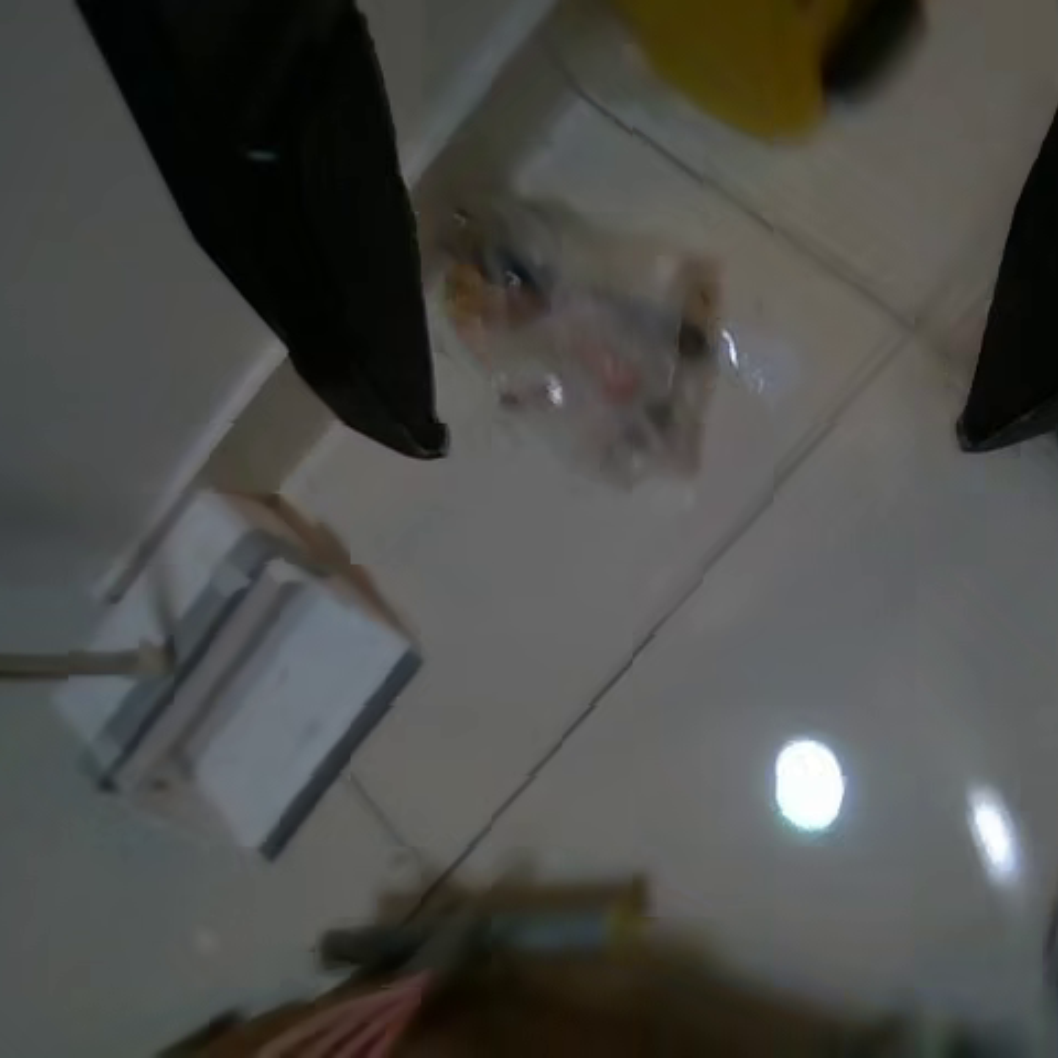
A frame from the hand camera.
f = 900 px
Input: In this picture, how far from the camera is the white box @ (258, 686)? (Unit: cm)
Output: roughly 79.5 centimeters
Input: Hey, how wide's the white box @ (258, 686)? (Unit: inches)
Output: roughly 9.6 inches
